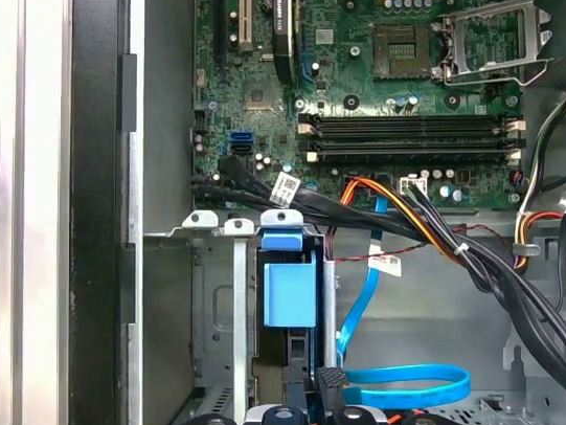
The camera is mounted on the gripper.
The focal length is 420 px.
Between the disk @ (289, 296) and the spot at (393, 262), the lens is nearest to the disk @ (289, 296).
In this photo, of the spot at (143, 385) and the spot at (527, 216), the more distant one is the spot at (527, 216).
For the spot at (59, 275) versus the spot at (437, 389), the deeper object is the spot at (59, 275).
In this image, the depth of the spot at (227, 321) is roughly 324 mm.
The Euclidean distance from the disk @ (289, 296) to the spot at (38, 244) measures 271 mm.
The picture puts the spot at (38, 244) at a depth of 344 mm.
